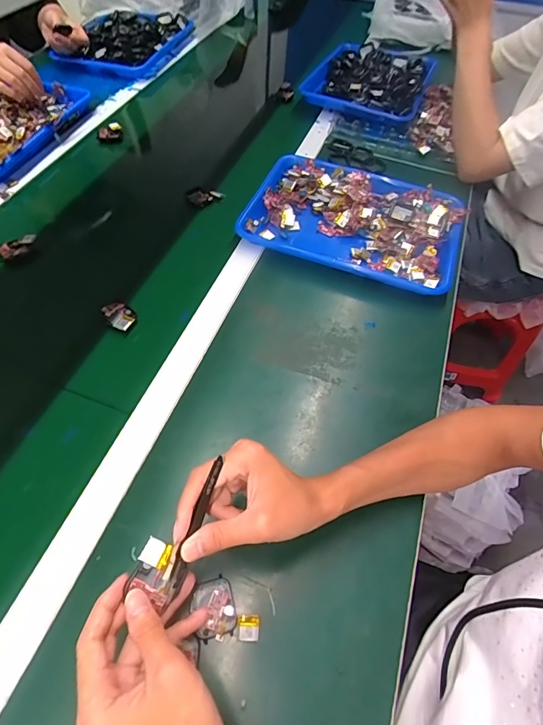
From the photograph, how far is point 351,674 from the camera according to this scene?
0.357 m

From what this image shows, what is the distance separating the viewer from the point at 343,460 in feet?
1.527

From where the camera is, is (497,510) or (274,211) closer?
(274,211)

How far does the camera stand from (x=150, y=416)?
48.3 centimetres

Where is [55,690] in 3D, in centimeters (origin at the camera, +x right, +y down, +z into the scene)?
(-18.0, 27.2, 34.8)

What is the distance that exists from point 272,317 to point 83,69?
2.664 ft

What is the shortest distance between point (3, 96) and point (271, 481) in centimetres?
89.2

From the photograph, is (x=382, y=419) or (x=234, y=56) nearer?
(x=382, y=419)

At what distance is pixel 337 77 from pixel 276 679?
1098mm

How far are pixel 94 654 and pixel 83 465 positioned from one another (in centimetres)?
21.9

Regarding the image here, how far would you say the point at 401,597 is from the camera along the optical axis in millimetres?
388

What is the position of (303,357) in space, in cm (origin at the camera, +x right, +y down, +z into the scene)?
(4.2, -0.6, 54.3)

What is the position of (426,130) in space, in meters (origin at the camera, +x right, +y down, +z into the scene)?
(0.311, -0.464, 0.839)

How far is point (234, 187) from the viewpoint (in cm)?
121.1

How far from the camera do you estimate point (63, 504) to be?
1.484 feet

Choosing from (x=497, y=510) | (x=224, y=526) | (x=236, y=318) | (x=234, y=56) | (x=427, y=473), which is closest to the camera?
(x=224, y=526)

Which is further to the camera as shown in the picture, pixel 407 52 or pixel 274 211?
pixel 407 52

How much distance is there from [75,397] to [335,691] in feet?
1.301

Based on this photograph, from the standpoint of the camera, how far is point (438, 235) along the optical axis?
665 millimetres

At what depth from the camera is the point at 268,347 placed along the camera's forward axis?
0.551 metres

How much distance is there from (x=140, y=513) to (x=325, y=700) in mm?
232

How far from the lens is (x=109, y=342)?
0.552m

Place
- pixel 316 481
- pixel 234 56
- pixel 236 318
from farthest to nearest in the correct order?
pixel 234 56 > pixel 236 318 > pixel 316 481
